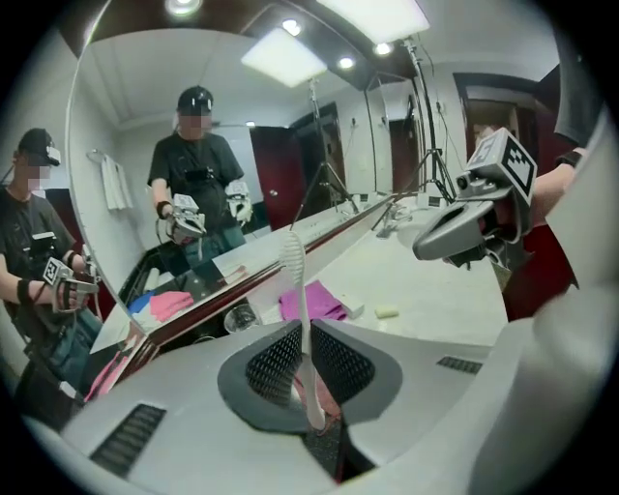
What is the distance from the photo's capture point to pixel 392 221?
728 millimetres

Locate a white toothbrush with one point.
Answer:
(307, 330)

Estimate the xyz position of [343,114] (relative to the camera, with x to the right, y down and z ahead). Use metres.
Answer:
(0.398, -1.381, 1.218)

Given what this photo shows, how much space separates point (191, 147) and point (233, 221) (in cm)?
51.3

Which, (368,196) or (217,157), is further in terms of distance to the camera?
(368,196)

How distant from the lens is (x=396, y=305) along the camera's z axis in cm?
33.7

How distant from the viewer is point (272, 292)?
0.388 metres

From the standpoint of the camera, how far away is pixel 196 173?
654mm

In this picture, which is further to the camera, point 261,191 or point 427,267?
point 261,191

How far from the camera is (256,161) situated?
1.557m

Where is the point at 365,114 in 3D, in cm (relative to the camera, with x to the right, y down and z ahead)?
(57.6, -127.6, 109.0)

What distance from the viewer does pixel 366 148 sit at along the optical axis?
124.9 cm

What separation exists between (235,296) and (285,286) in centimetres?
15.1

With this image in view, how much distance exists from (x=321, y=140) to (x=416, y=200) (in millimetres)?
897

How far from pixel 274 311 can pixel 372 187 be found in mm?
1487

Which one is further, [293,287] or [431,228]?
[293,287]

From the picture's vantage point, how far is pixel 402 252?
549 millimetres

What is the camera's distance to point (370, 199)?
1318mm
